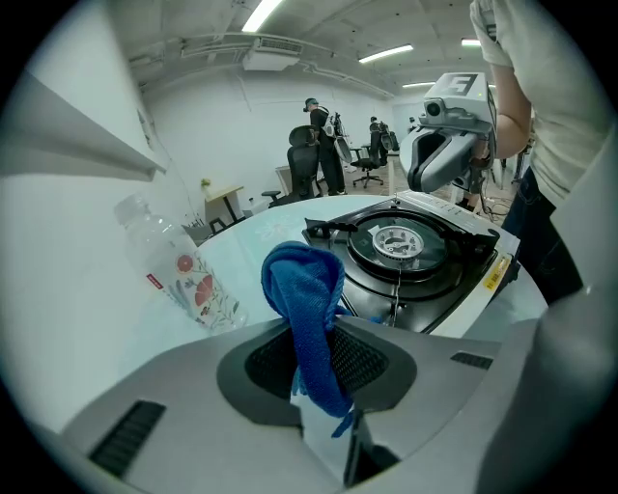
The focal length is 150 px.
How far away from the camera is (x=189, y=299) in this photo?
13.4cm

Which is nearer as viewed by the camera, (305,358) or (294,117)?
(305,358)

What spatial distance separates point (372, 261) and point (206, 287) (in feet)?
0.652

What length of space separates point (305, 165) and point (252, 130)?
194.8 cm

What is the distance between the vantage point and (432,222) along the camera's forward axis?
181mm

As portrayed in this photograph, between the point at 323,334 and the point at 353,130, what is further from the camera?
the point at 353,130

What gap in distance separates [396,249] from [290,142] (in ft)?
4.106

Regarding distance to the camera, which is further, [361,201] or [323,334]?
[361,201]

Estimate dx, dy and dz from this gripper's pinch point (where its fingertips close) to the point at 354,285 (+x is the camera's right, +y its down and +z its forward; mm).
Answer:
(36, -14, 29)

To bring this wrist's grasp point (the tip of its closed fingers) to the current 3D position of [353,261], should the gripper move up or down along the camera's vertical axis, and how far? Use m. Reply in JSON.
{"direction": "up", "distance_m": 0.034}

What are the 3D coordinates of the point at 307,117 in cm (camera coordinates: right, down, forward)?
(-6.0, -293.0, 269.6)

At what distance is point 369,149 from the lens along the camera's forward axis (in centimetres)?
239.3

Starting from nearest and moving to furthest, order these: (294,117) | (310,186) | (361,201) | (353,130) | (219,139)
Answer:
(361,201), (310,186), (219,139), (294,117), (353,130)

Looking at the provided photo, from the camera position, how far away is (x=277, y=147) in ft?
8.466

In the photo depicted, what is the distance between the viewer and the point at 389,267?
146 mm

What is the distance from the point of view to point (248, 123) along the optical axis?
6.803 ft

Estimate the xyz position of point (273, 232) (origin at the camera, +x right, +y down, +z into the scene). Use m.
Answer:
(-0.114, -0.042, 0.450)

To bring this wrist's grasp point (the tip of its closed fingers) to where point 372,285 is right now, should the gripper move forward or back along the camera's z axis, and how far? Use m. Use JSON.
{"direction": "forward", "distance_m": 0.022}

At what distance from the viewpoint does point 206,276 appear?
158 mm

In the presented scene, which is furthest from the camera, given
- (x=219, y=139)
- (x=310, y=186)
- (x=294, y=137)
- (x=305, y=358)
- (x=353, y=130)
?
(x=353, y=130)

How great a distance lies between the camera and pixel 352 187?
281.1 cm

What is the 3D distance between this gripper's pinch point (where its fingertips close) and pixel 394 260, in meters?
0.105

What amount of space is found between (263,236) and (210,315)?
31.1 cm

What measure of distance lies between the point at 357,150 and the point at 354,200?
2551 mm

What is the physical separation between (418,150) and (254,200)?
2.906 meters

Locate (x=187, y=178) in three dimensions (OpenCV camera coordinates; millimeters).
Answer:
(-1950, -1062, 1806)

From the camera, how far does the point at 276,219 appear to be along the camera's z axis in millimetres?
525
